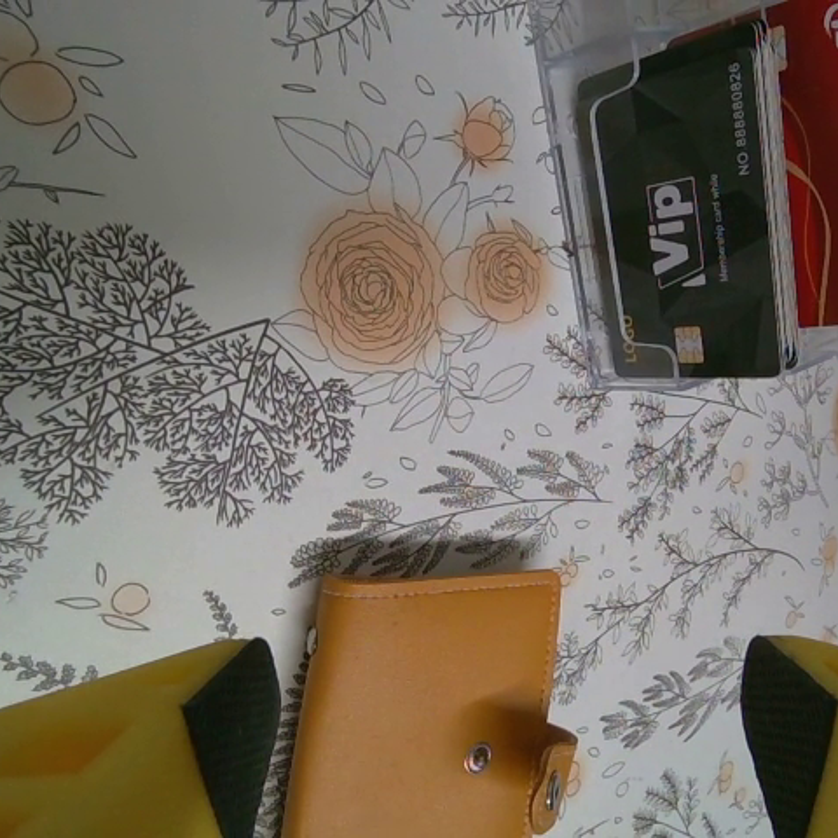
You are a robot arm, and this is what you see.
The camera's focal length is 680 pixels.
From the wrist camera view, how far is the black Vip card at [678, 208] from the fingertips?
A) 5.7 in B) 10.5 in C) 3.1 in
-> A)
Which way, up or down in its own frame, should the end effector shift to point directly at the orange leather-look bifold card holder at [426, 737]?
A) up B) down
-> B)
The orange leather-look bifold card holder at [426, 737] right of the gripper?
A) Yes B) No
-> B)
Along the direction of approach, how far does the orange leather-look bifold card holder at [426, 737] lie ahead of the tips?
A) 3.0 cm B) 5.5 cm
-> B)
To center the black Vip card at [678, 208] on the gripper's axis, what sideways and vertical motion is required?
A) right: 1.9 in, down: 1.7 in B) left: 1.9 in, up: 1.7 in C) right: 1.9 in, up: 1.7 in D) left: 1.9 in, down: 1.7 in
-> C)
